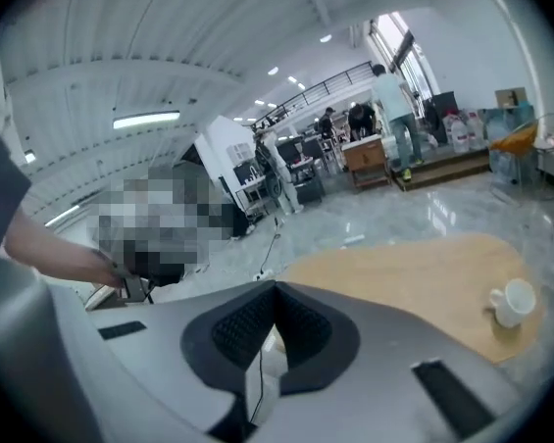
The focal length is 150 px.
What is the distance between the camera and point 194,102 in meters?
1.942

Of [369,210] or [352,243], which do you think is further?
[369,210]

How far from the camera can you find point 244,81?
2235 millimetres

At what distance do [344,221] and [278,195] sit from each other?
1249 millimetres

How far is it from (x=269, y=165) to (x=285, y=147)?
106.9 cm

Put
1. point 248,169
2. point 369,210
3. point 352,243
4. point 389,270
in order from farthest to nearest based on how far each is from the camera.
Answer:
1. point 248,169
2. point 369,210
3. point 352,243
4. point 389,270

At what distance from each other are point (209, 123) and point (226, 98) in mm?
841

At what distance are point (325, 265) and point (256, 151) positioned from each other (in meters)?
2.219

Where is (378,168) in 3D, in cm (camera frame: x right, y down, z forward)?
(179.9, -89.4, 217.6)

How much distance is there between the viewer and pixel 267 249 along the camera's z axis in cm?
208.1

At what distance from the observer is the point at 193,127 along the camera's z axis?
3300mm

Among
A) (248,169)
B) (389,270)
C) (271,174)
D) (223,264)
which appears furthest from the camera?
(248,169)

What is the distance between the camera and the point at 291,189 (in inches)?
103.75

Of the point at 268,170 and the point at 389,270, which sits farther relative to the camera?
the point at 268,170

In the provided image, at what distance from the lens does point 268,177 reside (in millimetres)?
2570

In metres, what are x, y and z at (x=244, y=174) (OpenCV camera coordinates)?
(-0.893, -1.275, 3.843)

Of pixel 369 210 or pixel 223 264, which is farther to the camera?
pixel 223 264

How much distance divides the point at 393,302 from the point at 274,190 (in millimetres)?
2434

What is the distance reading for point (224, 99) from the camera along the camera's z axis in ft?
8.509

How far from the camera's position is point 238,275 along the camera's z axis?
1.785 metres

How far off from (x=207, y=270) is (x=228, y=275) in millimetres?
615

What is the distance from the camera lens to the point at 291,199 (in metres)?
2.723

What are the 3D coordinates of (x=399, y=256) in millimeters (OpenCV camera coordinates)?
(535, 165, 539)
